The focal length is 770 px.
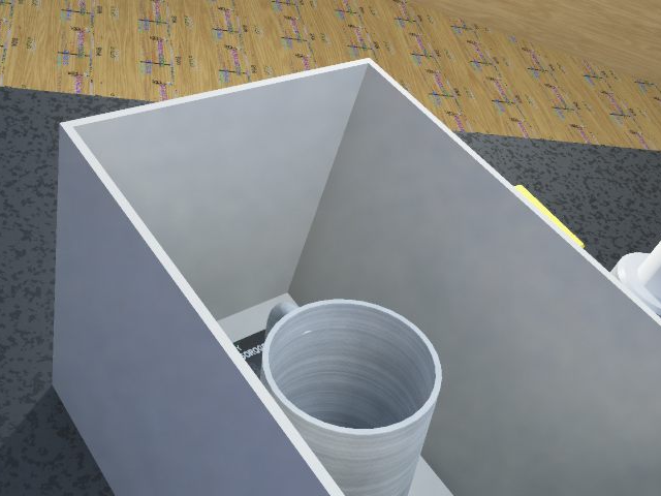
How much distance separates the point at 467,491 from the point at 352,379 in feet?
0.43

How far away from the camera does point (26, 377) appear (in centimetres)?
50.6

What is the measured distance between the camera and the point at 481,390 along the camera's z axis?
18.86 inches

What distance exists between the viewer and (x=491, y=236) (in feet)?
1.43

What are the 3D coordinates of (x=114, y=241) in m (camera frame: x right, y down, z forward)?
(-0.099, -0.003, 0.348)

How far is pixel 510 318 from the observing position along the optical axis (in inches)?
17.47

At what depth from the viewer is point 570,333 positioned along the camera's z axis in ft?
1.36

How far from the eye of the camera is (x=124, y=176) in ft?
1.33

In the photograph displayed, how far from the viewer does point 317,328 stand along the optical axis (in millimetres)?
425

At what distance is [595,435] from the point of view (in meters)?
0.42

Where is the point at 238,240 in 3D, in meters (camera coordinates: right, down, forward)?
(-0.062, -0.005, 0.518)

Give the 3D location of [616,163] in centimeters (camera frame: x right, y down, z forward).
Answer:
(32.4, -9.6, 89.5)

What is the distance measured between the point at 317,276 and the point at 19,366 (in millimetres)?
219

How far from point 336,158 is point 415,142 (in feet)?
0.25

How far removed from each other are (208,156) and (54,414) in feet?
0.66

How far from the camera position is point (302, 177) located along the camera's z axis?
513 mm
